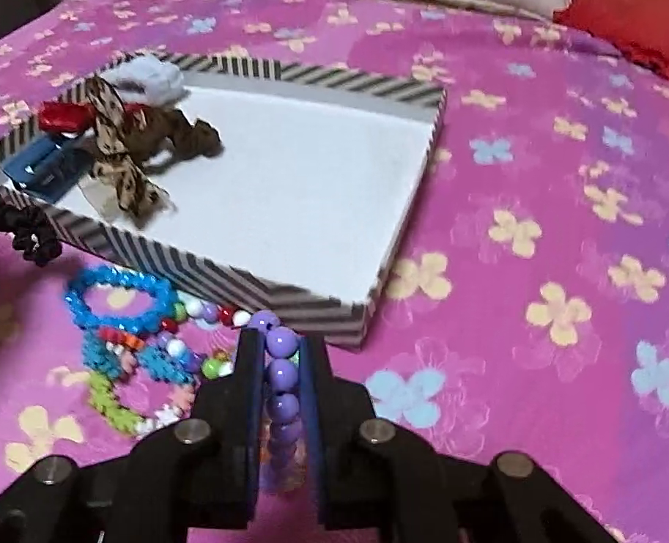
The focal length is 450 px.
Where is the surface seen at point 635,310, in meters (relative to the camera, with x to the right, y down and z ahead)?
(0.183, 0.028, 0.226)

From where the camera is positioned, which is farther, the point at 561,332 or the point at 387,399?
the point at 561,332

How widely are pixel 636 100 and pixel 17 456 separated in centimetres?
64.5

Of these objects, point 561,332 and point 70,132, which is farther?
point 70,132

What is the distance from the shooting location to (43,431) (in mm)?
175

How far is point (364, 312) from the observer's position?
19.2 cm

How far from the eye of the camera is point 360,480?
73 millimetres

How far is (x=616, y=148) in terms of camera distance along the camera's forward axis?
34.3 cm

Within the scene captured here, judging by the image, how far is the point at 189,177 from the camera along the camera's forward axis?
0.305 m

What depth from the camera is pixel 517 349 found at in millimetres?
214

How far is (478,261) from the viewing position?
25.5 centimetres

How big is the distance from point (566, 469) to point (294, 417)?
5.38 inches

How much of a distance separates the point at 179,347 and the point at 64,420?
2.78 inches

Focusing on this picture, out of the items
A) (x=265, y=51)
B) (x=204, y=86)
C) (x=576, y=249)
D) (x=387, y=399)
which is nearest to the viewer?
(x=387, y=399)

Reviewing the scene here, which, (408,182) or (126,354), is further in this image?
(408,182)

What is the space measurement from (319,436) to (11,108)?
0.537 m

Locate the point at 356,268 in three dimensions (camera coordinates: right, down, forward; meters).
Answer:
(0.012, -0.002, 0.249)

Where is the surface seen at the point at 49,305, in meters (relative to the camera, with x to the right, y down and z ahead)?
(-0.167, 0.024, 0.227)

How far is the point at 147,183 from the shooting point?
0.890ft

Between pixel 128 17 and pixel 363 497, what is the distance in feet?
2.714

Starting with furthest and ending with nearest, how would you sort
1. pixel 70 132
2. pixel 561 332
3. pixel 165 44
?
pixel 165 44
pixel 70 132
pixel 561 332

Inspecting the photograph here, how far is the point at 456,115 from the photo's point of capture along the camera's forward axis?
1.209ft

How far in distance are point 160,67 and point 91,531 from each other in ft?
1.312
